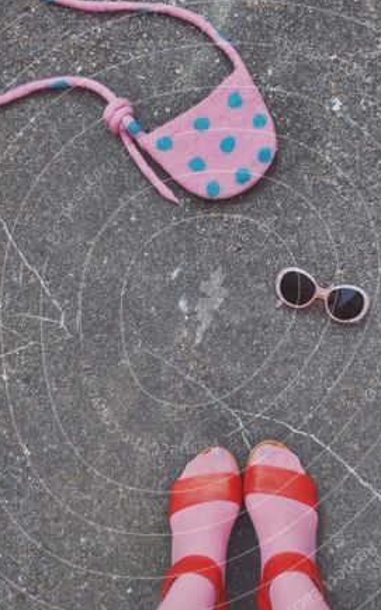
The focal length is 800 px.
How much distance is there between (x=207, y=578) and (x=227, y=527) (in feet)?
0.34

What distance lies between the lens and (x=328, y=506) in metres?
1.55

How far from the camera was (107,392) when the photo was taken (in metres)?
1.59

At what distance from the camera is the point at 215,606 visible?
1.48 metres

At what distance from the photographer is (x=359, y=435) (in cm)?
156

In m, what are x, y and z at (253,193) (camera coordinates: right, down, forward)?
(0.13, -0.22, 1.60)

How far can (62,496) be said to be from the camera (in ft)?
5.17

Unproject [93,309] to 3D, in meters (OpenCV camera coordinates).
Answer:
(-0.19, 0.01, 1.61)

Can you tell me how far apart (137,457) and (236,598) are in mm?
336

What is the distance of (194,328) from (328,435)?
339 mm

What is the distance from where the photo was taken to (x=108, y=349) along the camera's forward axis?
5.24 feet

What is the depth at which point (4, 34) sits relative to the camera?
165 cm

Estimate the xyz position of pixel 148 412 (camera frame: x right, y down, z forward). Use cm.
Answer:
(-8, 21, 158)

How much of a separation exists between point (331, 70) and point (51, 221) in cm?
63

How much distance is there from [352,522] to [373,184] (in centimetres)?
67

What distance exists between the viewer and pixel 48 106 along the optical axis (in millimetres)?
1647

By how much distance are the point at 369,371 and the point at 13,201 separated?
2.58 ft

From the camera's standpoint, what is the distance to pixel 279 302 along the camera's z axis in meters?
1.58
